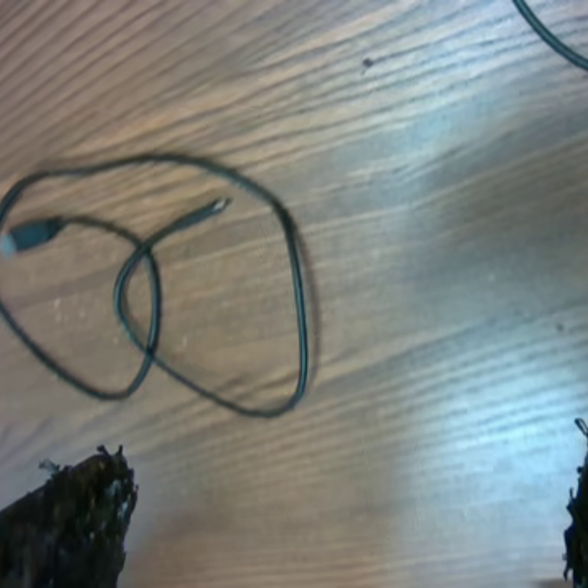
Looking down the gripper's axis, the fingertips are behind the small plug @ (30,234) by 243 mm.
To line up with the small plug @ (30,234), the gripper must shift left.
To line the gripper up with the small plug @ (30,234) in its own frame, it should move 208 mm to the left and 33 mm down.
